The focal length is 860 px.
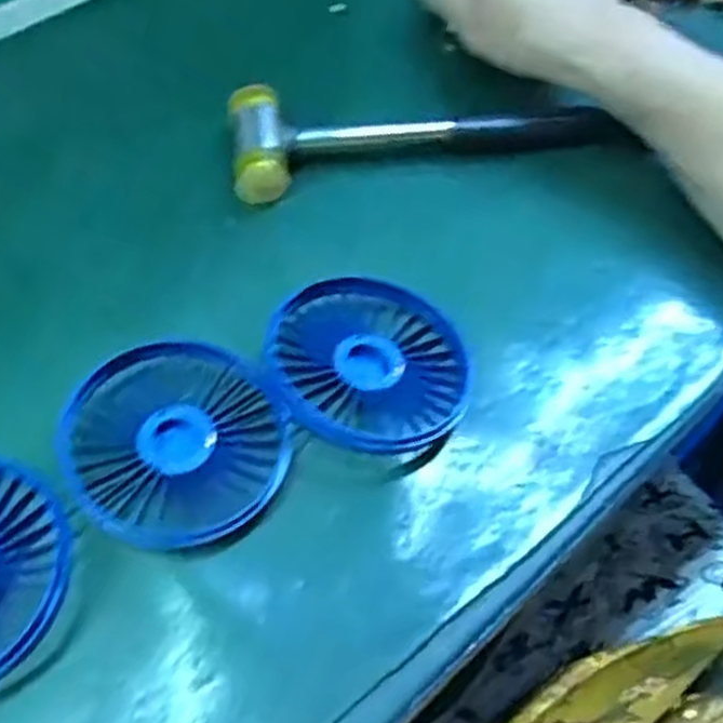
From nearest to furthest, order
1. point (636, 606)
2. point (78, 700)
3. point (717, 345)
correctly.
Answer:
point (78, 700) → point (717, 345) → point (636, 606)

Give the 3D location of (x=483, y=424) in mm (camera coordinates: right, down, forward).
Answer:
(52, 27, 367)

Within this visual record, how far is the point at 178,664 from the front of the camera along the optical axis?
1.016ft

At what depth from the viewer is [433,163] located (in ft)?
1.441

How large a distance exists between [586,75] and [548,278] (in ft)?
0.319

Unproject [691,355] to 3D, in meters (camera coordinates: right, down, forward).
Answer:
(0.151, -0.003, 0.393)

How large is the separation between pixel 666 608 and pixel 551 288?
26.0 cm

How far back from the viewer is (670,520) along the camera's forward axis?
2.002 feet

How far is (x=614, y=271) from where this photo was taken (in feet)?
1.361

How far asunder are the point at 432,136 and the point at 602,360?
142mm

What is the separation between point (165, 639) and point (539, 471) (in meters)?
0.162

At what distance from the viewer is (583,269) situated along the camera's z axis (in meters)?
0.413

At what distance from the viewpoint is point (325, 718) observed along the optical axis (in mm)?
308

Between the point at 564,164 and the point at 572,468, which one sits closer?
the point at 572,468

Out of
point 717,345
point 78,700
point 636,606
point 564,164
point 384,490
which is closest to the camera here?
point 78,700

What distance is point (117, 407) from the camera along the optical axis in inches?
13.73

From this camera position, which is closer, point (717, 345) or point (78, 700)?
point (78, 700)

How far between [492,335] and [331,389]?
0.271 ft

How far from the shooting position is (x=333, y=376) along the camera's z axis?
35.6cm

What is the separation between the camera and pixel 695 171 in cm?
41.1

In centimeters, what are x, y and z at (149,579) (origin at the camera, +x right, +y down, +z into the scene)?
(-7.8, 8.1, 32.0)

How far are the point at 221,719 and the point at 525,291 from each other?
0.741 feet

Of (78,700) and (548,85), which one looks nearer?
(78,700)
